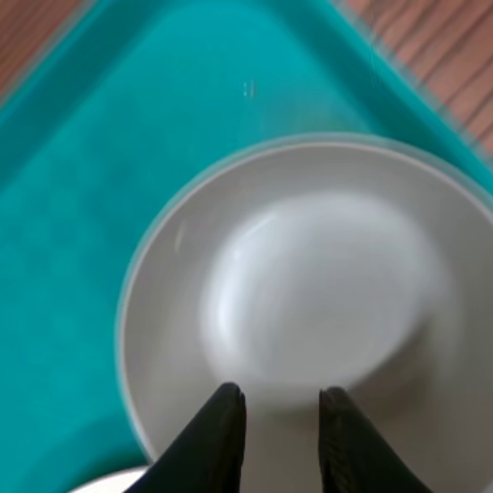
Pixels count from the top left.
fingers to the teal tray seen at (x=177, y=80) forward along the gripper's axis - 11.1 centimeters
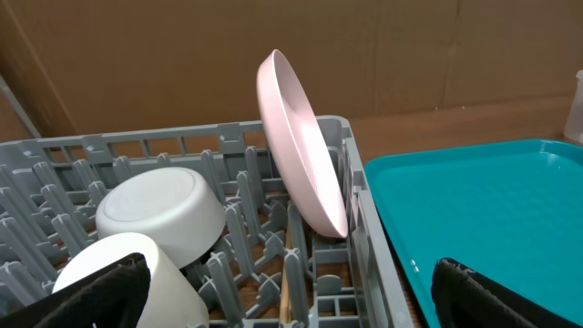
fingers to the teal tray seen at (x=480, y=203) forward along the gripper's axis - 22.4 centimeters
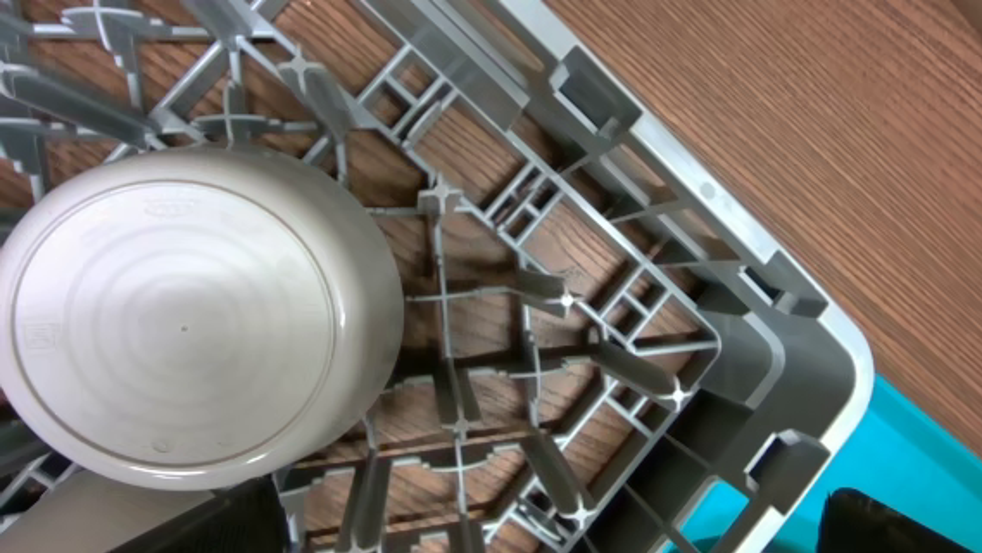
fingers to the teal tray seen at (x=903, y=460) forward along the gripper's axis - 19.3 centimeters
